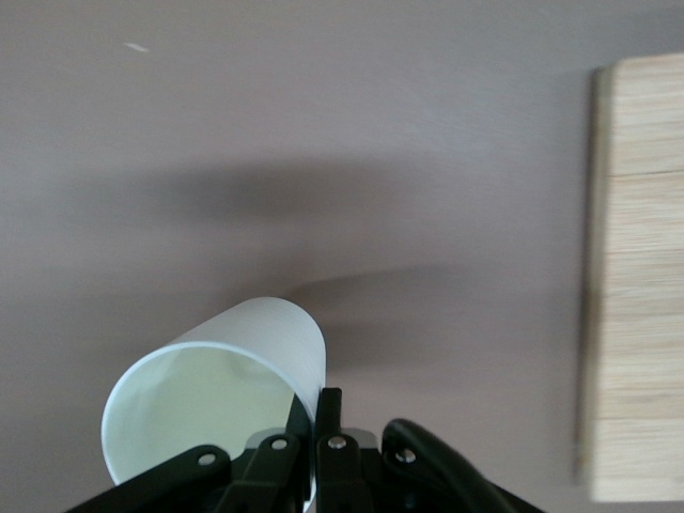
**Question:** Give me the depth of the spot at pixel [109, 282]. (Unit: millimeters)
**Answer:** About 229 mm.

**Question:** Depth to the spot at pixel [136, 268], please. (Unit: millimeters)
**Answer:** About 227 mm.

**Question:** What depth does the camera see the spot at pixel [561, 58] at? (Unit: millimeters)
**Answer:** About 196 mm.

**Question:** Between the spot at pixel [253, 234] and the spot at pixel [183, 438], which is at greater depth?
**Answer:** The spot at pixel [253, 234].

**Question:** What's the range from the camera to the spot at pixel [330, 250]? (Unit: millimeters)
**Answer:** About 220 mm.

